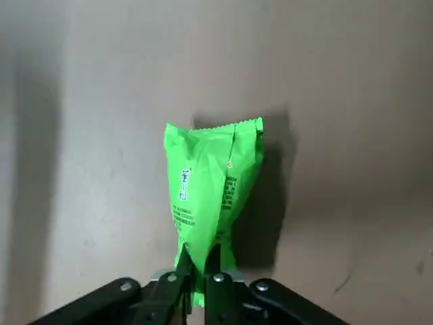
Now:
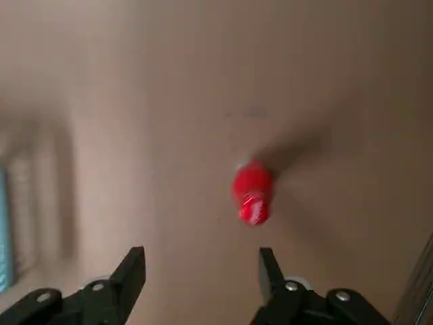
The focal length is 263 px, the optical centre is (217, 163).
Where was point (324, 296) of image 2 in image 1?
on the gripper
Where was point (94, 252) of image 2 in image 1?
out of view
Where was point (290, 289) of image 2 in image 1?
on the gripper
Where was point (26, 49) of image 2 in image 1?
out of view
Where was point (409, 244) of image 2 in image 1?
out of view
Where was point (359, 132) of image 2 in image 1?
out of view
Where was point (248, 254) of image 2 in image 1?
out of view
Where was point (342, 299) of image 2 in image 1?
on the gripper
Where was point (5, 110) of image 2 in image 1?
out of view
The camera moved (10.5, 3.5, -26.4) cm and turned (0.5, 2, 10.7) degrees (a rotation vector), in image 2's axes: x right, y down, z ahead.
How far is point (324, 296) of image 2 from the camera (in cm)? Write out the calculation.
In image 1: it moves with the camera, so can't triangulate
Depth ≈ 45.1 cm
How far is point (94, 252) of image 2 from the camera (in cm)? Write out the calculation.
In image 1: out of view, so can't triangulate
Depth ≈ 49.3 cm
